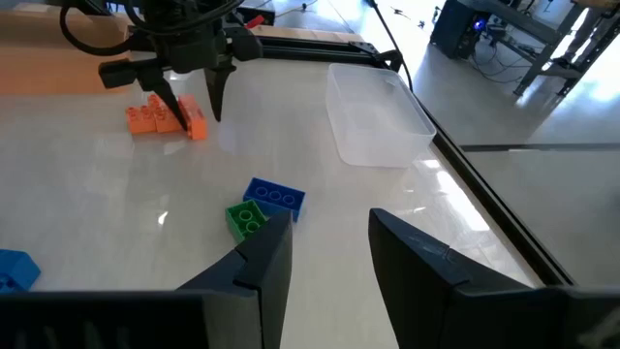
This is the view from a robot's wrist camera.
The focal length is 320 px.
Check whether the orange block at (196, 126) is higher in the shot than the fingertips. Yep
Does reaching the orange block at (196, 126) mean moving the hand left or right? Left
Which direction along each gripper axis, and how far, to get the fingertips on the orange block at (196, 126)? Left 15.8 cm / down 3.5 cm / forward 31.2 cm
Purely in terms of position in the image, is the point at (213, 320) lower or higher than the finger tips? Lower
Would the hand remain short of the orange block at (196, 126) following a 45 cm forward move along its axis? Nope
